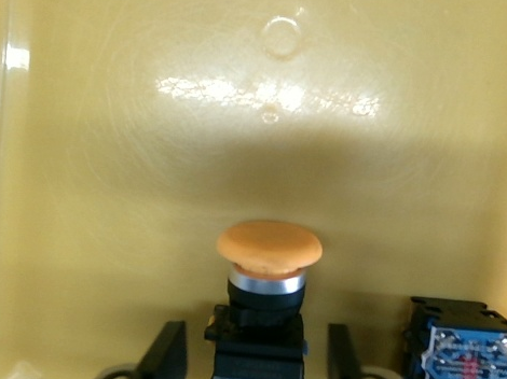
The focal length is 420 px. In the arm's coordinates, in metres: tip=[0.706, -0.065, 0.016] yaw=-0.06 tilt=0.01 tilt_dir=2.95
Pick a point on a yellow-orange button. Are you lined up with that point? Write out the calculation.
Yellow-orange button: at (270, 242)
Where the gripper would land: (258, 346)
Error right in the picture ≈ 0.004 m
Error up in the picture ≈ 0.042 m
Picture right, in the arm's axes = (cos(yaw), sin(yaw)) = (cos(-0.06), sin(-0.06)) = (0.998, -0.060)
Picture up, in the arm's axes = (-sin(yaw), cos(yaw)) = (0.060, 0.998)
Move = error right × picture right + error up × picture up = 0.004 × (0.998, -0.060) + 0.042 × (0.060, 0.998) = (0.007, 0.042) m
Target = tip + move = (0.706, -0.065) + (0.007, 0.042) = (0.713, -0.023) m
Distance to move = √(0.007² + 0.042²) = 0.043 m
Lined up (within 0.02 m)? 0.043 ≥ 0.02, so no
